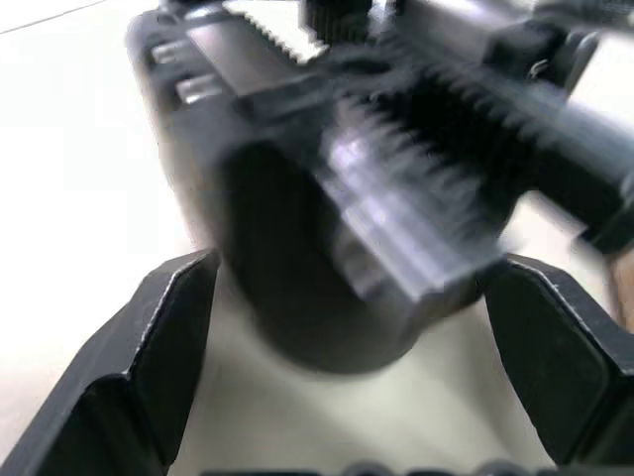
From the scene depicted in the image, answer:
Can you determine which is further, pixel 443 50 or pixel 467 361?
pixel 467 361

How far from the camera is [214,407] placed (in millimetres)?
84

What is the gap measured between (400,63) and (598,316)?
0.053 metres

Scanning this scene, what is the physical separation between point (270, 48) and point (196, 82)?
0.016m

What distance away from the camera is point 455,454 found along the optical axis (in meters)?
0.079

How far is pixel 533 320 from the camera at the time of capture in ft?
0.247

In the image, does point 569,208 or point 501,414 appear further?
point 501,414

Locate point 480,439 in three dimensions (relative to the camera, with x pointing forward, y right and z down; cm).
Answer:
(8.1, 3.5, 4.2)

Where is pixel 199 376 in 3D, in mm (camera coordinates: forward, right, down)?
(88, -26, 31)

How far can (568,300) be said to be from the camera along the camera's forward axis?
0.067 meters

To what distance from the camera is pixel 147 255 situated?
0.356 ft

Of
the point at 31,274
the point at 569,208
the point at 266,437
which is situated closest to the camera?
the point at 569,208

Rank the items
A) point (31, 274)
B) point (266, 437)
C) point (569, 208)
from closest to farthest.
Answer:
point (569, 208), point (266, 437), point (31, 274)

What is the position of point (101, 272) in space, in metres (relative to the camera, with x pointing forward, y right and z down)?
(0.104, -0.057, 0.009)

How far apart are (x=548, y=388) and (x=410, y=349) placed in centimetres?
3.0

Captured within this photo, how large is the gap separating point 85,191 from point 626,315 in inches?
6.33

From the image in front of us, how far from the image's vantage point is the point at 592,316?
2.53 inches

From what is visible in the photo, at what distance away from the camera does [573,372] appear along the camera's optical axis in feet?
0.211

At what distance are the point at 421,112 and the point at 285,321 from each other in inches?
1.92

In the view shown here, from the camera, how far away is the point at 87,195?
0.124 m

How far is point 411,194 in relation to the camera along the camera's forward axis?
0.052m

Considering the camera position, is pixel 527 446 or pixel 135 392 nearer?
pixel 135 392

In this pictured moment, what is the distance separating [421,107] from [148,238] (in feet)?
0.277
